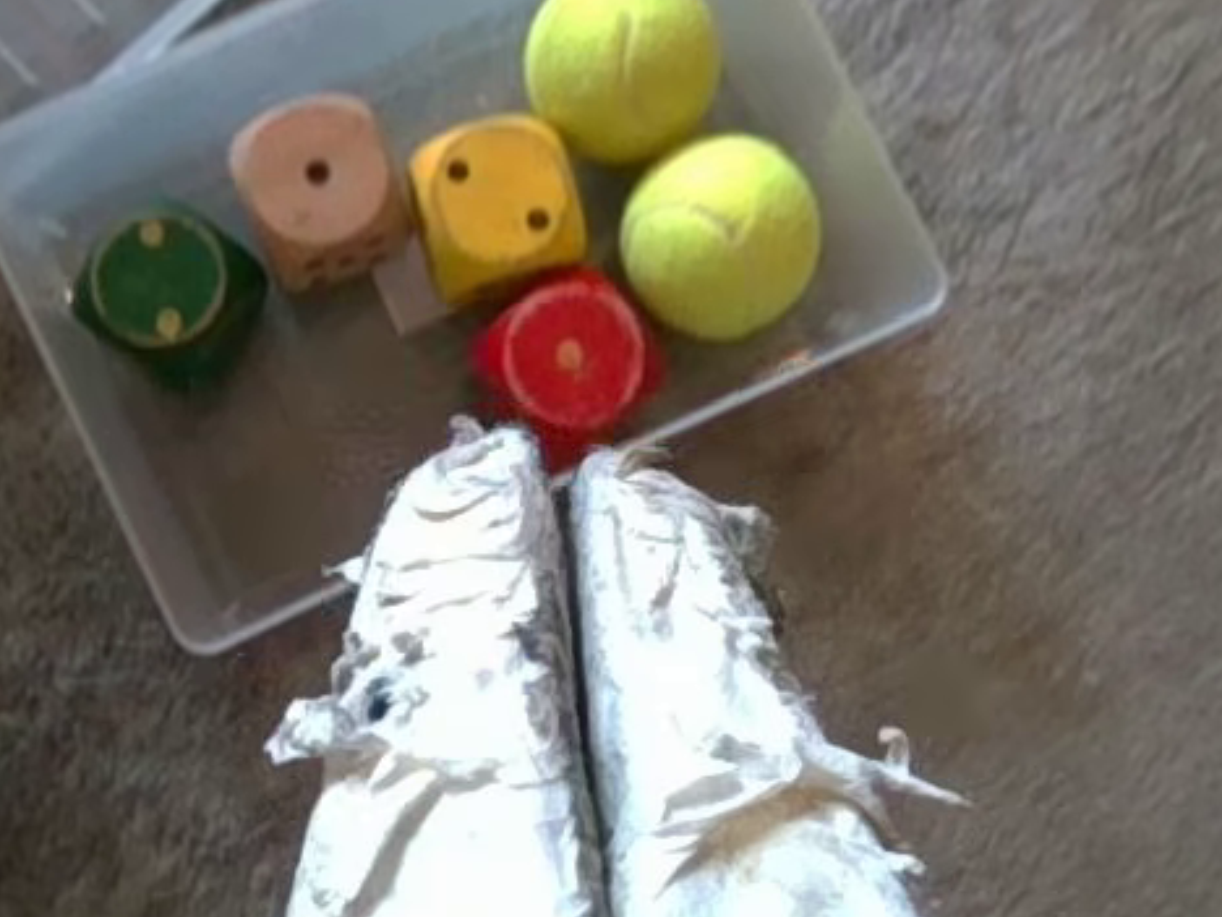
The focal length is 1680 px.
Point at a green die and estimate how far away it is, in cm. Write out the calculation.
Location: (160, 283)
Endpoints: (102, 241), (246, 345)
Size in pixels = √((246 - 102)² + (345 - 241)²) = 178 px
True size ≈ 5.8 cm
Depth = focal length · true size / size in pixels = 1680 · 5.8 / 178 = 54.7 cm
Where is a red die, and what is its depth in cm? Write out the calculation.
Location: (565, 356)
Endpoints: (523, 296), (615, 429)
Size in pixels = √((615 - 523)² + (429 - 296)²) = 162 px
True size ≈ 5.3 cm
Depth = focal length · true size / size in pixels = 1680 · 5.3 / 162 = 55.0 cm
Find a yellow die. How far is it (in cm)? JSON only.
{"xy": [497, 205], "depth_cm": 54.7}
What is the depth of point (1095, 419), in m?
0.60
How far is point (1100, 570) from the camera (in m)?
0.60
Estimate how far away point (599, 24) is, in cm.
54.2
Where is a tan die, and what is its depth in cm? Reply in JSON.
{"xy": [312, 181], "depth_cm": 54.9}
